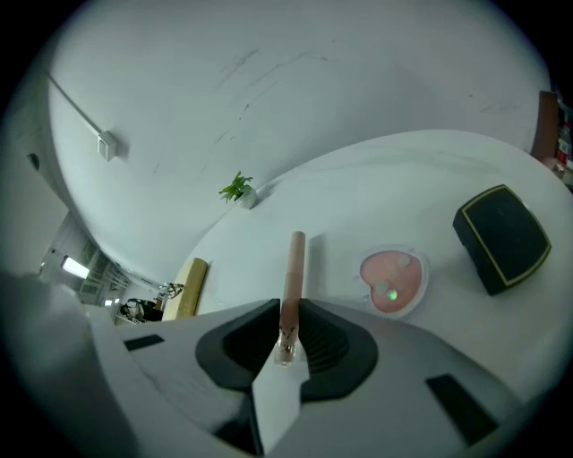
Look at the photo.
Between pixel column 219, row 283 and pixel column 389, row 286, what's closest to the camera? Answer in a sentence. For pixel column 219, row 283 versus pixel column 389, row 286, closer to the camera is pixel column 389, row 286.
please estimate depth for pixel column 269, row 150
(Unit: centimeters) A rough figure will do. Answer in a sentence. The camera is separated from pixel column 269, row 150 by 32 centimeters.
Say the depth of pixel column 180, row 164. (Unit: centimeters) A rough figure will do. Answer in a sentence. The camera sees pixel column 180, row 164 at a depth of 34 centimeters.
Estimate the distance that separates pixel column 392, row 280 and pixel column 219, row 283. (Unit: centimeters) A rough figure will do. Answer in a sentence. Taking depth into account, pixel column 392, row 280 and pixel column 219, row 283 are 29 centimeters apart.
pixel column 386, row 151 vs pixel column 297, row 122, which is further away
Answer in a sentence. In this photo, of pixel column 386, row 151 and pixel column 297, row 122, the more distant one is pixel column 297, row 122.
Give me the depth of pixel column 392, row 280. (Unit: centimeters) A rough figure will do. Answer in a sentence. The distance from the camera to pixel column 392, row 280 is 8 centimeters.
